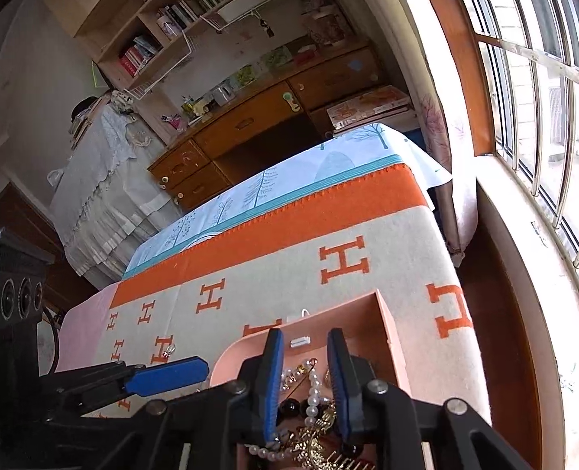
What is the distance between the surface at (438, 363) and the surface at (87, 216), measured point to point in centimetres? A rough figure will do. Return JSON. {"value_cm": 201}
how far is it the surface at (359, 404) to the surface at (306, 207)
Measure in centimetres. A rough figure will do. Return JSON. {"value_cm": 27}
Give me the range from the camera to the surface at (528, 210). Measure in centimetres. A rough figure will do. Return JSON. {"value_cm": 48}
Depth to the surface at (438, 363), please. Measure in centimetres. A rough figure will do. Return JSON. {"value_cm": 14}
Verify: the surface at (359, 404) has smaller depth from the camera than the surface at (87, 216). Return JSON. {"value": true}
